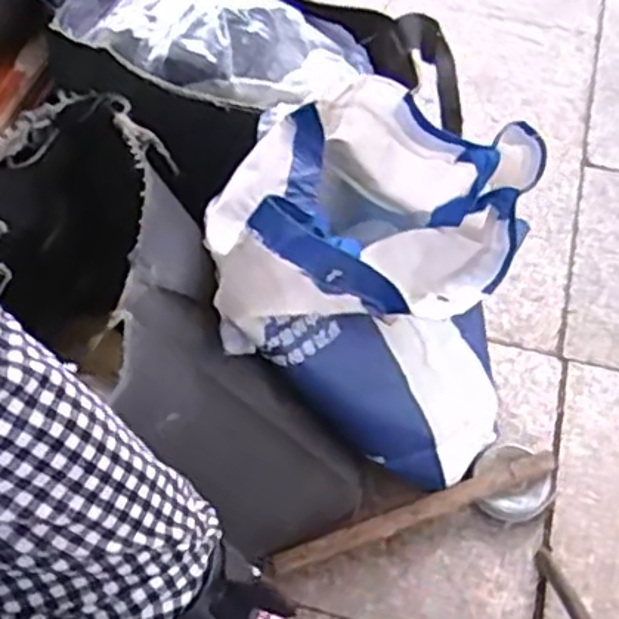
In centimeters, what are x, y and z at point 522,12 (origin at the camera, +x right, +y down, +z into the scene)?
(28.5, -39.7, 110.9)

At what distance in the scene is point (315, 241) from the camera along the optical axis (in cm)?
46.4

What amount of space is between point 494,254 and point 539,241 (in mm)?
268

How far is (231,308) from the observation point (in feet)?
1.623

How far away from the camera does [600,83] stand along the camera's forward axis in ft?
3.188

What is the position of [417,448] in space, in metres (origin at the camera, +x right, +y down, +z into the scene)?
(0.078, 0.101, 0.591)

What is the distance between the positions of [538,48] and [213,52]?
60.5cm

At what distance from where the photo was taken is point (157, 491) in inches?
11.93

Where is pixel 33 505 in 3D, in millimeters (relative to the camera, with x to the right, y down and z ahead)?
(-88, 63, 264)

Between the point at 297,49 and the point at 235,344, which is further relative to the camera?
the point at 297,49

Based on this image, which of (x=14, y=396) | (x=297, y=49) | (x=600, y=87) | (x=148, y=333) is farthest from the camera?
(x=600, y=87)

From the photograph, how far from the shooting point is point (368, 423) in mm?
569

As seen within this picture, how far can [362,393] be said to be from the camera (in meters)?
0.551

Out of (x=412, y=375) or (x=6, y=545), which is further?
(x=412, y=375)

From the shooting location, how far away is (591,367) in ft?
2.342

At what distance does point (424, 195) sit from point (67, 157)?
0.896ft

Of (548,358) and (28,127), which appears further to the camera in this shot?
(548,358)

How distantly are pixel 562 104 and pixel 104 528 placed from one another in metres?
0.818

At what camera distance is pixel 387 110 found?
551 millimetres

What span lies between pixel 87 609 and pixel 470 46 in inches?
38.39

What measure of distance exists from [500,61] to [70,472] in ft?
3.110

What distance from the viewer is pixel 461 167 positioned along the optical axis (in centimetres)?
54.9

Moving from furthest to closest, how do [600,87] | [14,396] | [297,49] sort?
[600,87]
[297,49]
[14,396]
